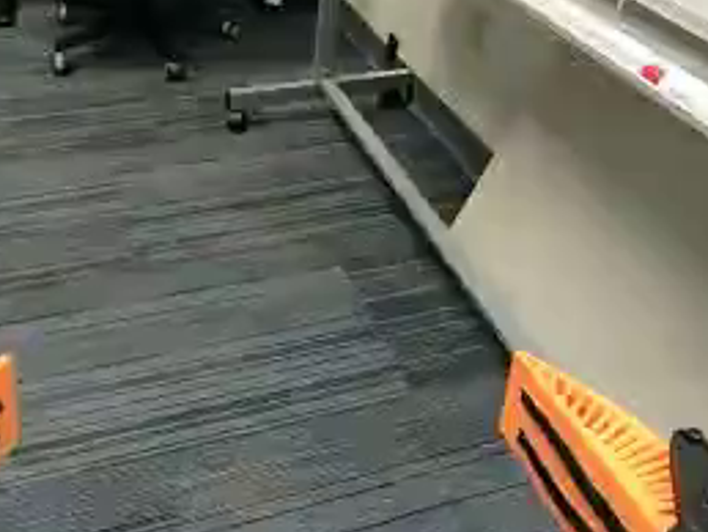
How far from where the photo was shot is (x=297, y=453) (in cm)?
111.4

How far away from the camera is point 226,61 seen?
209.8 cm

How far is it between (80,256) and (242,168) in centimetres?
49.5

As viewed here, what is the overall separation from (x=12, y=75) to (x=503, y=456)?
1770 mm

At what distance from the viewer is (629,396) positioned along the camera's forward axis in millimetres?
1138

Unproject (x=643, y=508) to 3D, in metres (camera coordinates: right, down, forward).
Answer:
(0.052, 0.044, 0.134)

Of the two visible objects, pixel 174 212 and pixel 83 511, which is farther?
pixel 174 212

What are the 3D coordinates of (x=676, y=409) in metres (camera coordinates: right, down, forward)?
(0.459, 0.206, 1.057)

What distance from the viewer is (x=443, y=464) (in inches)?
45.07

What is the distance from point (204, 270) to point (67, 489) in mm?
541

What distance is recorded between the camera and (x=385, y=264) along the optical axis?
1480 mm

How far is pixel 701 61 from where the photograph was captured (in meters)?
0.78

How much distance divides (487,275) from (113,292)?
0.78 metres

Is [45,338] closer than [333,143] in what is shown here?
Yes

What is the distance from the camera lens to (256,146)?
69.00 inches

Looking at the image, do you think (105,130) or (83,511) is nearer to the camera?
(83,511)

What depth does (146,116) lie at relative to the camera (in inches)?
71.12

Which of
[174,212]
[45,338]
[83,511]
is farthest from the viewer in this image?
[174,212]

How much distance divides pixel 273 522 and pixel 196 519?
4.68 inches

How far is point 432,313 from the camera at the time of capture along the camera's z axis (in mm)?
1390

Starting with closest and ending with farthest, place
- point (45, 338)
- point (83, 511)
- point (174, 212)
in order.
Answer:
point (83, 511) < point (45, 338) < point (174, 212)

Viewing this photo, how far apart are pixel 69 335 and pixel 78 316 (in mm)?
51

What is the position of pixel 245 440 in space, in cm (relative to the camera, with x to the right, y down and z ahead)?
(-18.9, 29.5, 111.6)
